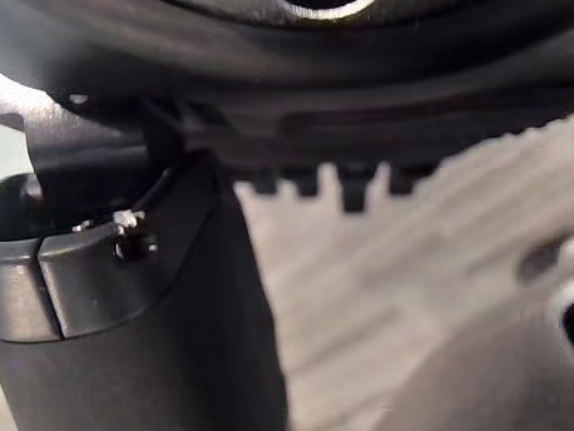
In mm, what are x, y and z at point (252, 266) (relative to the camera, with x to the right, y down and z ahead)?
(-7, 10, 75)

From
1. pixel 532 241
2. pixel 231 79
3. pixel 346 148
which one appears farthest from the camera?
pixel 532 241

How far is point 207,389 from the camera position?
0.061 metres

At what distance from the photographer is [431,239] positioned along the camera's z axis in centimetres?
60.9

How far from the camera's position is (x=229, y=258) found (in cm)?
6.8

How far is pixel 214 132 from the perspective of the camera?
6.8cm

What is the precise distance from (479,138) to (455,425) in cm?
6.7

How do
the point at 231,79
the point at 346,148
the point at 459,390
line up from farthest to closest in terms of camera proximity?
1. the point at 459,390
2. the point at 346,148
3. the point at 231,79

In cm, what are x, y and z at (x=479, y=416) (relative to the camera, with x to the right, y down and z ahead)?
(4.5, 4.7, 8.6)

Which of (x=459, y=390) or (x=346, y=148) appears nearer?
(x=346, y=148)

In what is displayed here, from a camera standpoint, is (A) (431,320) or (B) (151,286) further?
(A) (431,320)

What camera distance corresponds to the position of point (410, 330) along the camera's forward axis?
2.118 ft

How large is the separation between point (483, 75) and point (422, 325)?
2.118ft

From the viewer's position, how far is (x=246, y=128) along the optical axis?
0.068m

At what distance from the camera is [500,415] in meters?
0.082

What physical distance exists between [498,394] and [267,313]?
61 mm

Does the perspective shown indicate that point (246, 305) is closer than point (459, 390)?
Yes

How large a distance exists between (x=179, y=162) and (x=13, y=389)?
0.044 meters

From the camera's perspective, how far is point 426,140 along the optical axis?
0.072 m

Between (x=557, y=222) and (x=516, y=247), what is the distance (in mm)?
60

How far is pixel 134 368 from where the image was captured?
0.178 ft

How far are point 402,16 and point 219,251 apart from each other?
4.5 centimetres

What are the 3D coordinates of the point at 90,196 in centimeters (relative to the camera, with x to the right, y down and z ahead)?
(-3.2, -0.3, 6.2)
